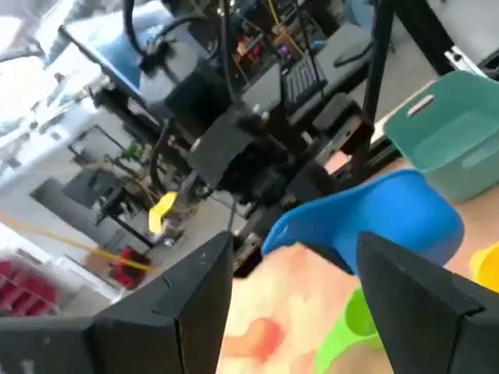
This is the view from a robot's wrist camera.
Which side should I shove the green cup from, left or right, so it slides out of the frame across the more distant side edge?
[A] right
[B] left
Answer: A
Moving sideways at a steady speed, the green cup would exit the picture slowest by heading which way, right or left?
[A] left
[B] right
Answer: A
